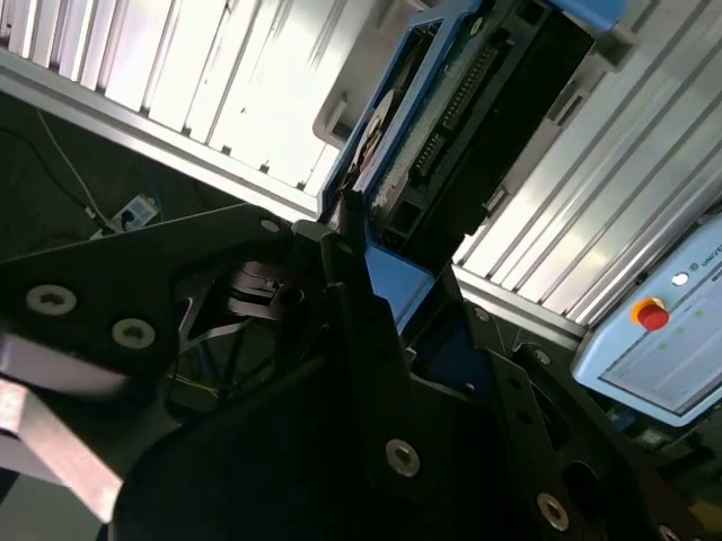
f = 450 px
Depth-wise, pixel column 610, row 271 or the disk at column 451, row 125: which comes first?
The disk at column 451, row 125
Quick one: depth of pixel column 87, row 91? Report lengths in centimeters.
40.1 cm
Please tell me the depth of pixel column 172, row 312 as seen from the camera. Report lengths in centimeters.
7.2 cm
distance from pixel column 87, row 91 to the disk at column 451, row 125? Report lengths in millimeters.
414 mm
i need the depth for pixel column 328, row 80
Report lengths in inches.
16.1 in
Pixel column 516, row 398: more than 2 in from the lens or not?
Yes
